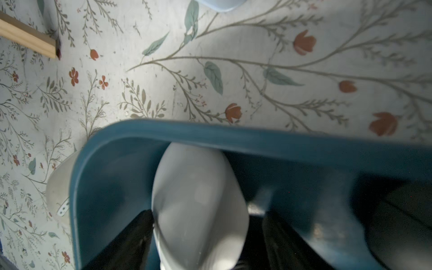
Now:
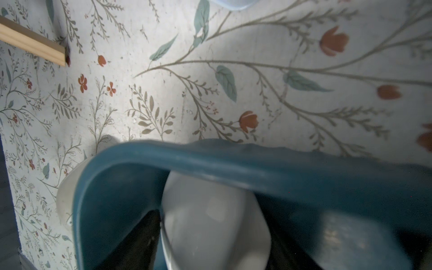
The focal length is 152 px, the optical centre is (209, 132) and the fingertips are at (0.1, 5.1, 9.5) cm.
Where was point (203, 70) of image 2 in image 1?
[193, 65]
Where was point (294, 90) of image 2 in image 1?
[272, 84]
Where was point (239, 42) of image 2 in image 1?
[225, 40]
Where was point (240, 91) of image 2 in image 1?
[226, 85]
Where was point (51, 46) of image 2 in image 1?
[41, 38]
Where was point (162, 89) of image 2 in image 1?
[153, 83]
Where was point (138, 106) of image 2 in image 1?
[130, 99]
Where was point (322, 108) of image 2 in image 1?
[295, 100]
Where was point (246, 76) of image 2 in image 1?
[231, 72]
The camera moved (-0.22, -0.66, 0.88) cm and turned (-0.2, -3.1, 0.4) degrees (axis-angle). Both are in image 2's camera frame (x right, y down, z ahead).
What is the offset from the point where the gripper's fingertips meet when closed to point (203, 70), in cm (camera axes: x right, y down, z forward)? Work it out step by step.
Same point in image 1: (193, 65)
Lens distortion: small
With the camera's turn undone = (193, 65) rotated by (0.2, 3.1, -0.4) degrees = (201, 65)
Disparity in y = 65 − 70 = -5 px, too small to triangulate
Estimated depth ≈ 10.0 cm
Right of the camera ≈ -0.4 cm
Down from the camera ≈ -3.8 cm
Offset = (right, down, depth) − fingertips = (-0.4, -3.8, 10.0) − (0.1, 5.1, 9.5) = (-0.5, -8.9, 0.5) cm
Between the fingers? no
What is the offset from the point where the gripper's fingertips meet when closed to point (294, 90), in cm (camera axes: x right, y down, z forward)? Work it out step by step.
Same point in image 1: (272, 84)
Lens distortion: small
With the camera's turn undone = (272, 84) rotated by (0.2, 3.1, -0.4) degrees = (282, 82)
Disparity in x = 282 − 294 = -12 px
Pixels from centre = 282 − 209 = 73 px
Depth = (focal length × move right − pixels from centre × move ahead) ÷ disparity = (152 × (-0.22) − 73 × 0.88) ÷ (-12) = (-33.44 − 64.24) ÷ (-12) = -97.68 ÷ (-12) = 8.1 cm
Right of the camera ≈ 4.6 cm
Down from the camera ≈ -2.1 cm
Offset = (right, down, depth) − fingertips = (4.6, -2.1, 8.1) − (0.1, 5.1, 9.5) = (4.5, -7.2, -1.4) cm
Between the fingers? no
